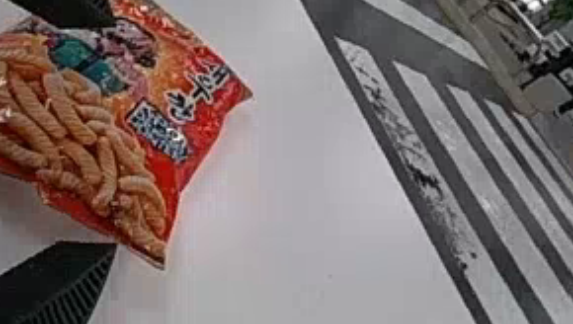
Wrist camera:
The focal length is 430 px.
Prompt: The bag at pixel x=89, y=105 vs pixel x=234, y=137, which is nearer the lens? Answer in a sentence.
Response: The bag at pixel x=89, y=105 is closer to the camera.

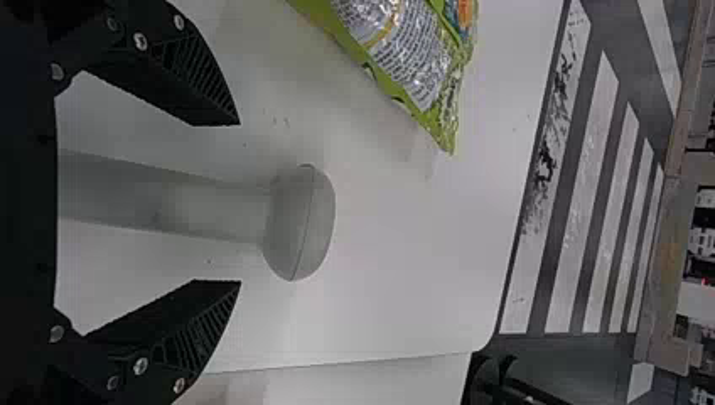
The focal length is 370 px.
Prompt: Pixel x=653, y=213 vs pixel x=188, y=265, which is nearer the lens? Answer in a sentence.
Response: Pixel x=188, y=265 is closer to the camera.

